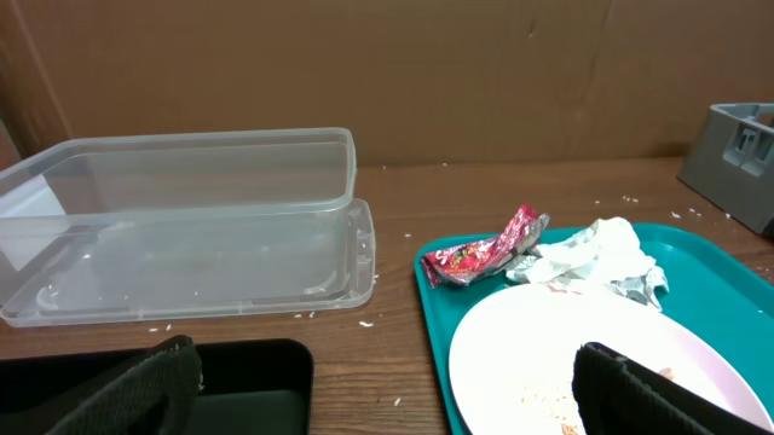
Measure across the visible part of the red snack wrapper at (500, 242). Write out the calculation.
Real size ≈ 13.3 cm
Edge pixels: (429, 279), (548, 219)
Size in the image = √((548 - 429)² + (279 - 219)²) = 133 px
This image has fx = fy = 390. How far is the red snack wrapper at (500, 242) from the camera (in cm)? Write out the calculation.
Distance = focal length · real size / size in the image = 390 · 13.3 / 133 = 39.0 cm
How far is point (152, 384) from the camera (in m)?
0.077
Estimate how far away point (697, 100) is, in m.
0.595
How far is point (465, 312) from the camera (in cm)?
33.5
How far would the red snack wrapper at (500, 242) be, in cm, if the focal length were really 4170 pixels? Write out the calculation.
Distance = focal length · real size / size in the image = 4170 · 13.3 / 133 = 417.0 cm
